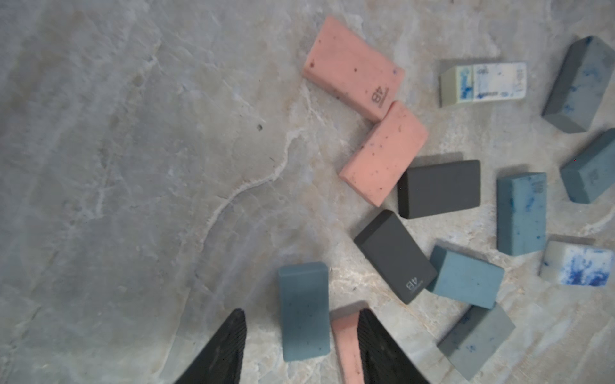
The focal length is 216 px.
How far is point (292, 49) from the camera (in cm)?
10.1
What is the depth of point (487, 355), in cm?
13.2
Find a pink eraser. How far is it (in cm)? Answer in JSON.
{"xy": [344, 341], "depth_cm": 11.3}
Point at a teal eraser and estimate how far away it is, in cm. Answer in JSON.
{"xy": [305, 332], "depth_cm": 10.8}
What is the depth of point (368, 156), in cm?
10.3
